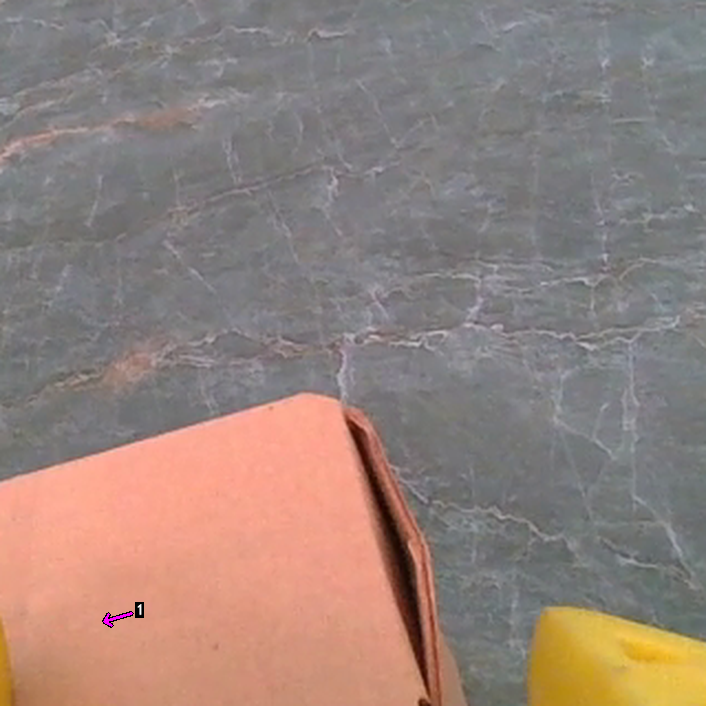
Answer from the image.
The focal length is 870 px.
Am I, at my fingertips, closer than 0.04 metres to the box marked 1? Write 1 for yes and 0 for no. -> 1
